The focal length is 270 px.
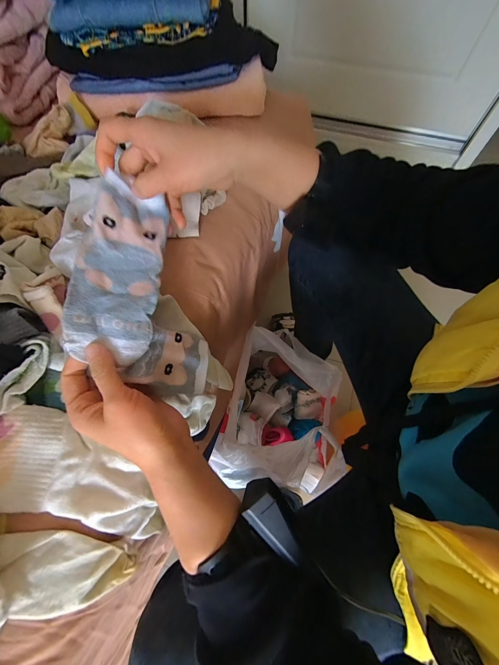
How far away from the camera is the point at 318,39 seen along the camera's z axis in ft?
2.954

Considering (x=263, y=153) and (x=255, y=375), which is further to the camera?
(x=255, y=375)

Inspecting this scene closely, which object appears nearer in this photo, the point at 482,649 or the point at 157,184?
the point at 482,649

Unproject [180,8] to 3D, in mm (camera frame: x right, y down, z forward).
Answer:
(-95, -448, 373)

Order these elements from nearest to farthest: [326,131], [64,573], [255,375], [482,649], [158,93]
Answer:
[482,649] → [64,573] → [158,93] → [255,375] → [326,131]

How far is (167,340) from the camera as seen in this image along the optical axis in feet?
0.928

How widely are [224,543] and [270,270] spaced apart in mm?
469

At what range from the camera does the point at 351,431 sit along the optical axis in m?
0.725

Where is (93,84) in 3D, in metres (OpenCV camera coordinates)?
(-0.253, -0.403, 0.440)

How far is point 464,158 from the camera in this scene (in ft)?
4.218

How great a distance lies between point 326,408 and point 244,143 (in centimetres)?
56.2

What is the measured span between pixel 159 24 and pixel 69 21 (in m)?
0.127

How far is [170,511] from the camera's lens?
0.222 m

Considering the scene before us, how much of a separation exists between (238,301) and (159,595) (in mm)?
355

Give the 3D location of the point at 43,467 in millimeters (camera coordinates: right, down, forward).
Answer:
(-185, 122, 244)

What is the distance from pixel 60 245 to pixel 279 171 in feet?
0.818

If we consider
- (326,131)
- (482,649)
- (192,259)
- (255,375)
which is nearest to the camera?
(482,649)

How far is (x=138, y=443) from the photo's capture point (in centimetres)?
22.3

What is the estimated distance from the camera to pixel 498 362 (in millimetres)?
158

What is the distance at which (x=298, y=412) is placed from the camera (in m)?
0.700

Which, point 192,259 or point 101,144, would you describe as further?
point 192,259

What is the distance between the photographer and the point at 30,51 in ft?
1.540

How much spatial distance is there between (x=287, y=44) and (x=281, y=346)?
3.595ft
